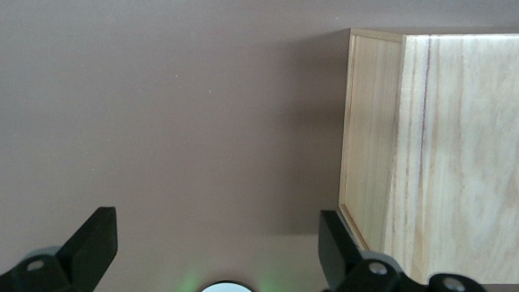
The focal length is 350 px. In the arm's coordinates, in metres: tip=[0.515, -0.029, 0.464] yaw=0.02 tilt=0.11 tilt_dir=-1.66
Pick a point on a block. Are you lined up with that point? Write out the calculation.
Block: pixel (431, 178)
Spot straight below the gripper: (237, 83)
Offset right in the picture ~ 0.251 m
Offset up in the picture ~ -0.097 m
Picture right, in the arm's axes = (cos(yaw), sin(yaw)) = (cos(0.02), sin(0.02)) = (1.000, 0.020)
Picture up, in the arm's axes = (-sin(yaw), cos(yaw)) = (-0.020, 1.000)
Move = offset right * picture right + offset up * picture up = 0.251 * (1.000, 0.020) + (-0.097) * (-0.020, 1.000) = (0.253, -0.092) m
Goal = tip + move = (0.515, -0.029) + (0.253, -0.092) = (0.768, -0.121) m
Length of the move = sqrt(0.253**2 + (-0.092)**2) = 0.269 m
Lined up (within 0.02 m)? 0.269 >= 0.02, so no
